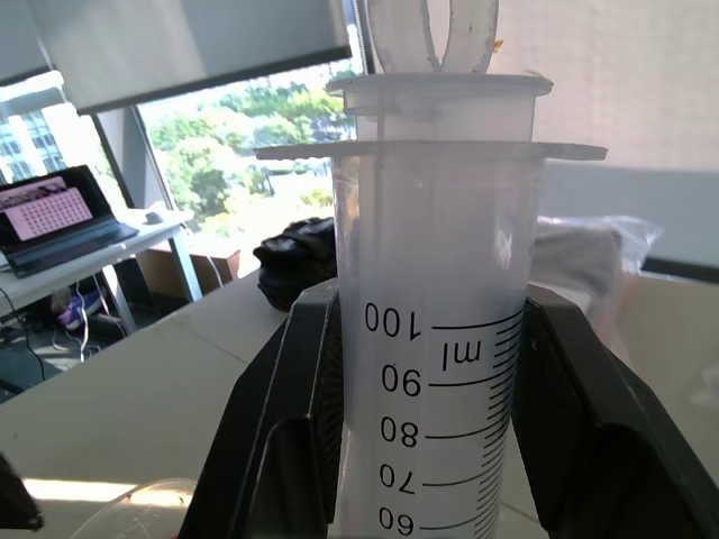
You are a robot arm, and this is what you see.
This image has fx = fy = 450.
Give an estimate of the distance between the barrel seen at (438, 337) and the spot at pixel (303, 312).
Between the barrel seen at (438, 337) and the spot at pixel (303, 312), the distance is 0.024 meters.
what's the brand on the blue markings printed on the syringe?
markings are black, no brand visible
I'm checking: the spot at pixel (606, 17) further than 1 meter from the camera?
No.
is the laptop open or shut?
open
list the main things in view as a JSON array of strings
["large plastic syringe", "black gripper fingers", "laptop", "desk", "table", "window", "window blinds", "trees", "black crumpled bag", "clear plastic bag", "cables"]
